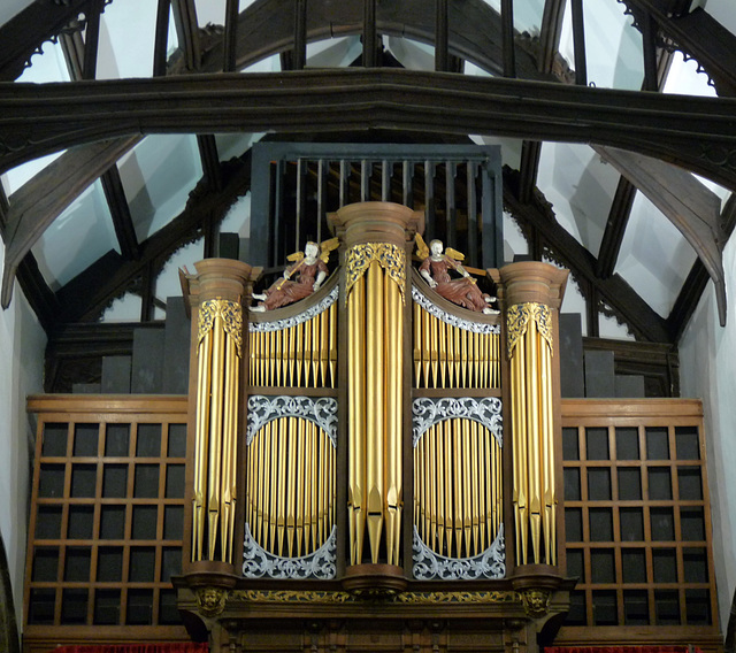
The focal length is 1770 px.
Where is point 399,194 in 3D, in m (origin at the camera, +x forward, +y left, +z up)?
(18.28, -0.33, 1.36)

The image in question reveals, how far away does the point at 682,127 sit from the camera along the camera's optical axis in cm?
1476

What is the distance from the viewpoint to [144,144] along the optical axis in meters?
18.2

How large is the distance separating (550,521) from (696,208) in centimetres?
337

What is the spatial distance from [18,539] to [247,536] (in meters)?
2.44

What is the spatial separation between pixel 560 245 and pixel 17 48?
663 centimetres

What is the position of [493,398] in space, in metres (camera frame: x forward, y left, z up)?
(15.54, -1.11, -0.63)

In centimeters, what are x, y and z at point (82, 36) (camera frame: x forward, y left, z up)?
(1639, 265, 269)

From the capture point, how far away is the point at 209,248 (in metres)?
19.2

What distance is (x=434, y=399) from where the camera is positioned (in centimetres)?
1549

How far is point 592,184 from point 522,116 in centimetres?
365

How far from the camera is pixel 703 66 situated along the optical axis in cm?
1515

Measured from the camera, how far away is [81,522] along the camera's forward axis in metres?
16.2

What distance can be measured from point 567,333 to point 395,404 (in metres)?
2.34

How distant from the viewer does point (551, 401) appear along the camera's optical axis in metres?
15.4

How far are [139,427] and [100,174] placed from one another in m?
2.36

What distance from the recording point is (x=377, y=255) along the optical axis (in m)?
15.7

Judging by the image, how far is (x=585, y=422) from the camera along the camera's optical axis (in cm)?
1642
